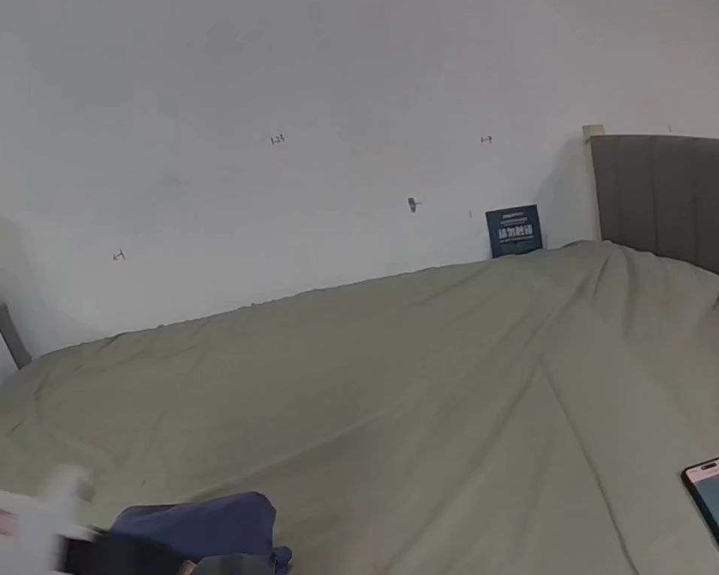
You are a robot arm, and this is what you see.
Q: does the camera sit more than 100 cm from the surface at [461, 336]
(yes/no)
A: No
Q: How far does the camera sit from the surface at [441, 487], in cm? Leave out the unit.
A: 41.6
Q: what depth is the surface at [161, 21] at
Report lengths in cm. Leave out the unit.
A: 112.1
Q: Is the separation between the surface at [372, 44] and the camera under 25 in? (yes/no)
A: No
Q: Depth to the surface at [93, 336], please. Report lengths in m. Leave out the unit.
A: 1.386
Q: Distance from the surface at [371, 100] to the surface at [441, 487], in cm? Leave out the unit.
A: 111.4
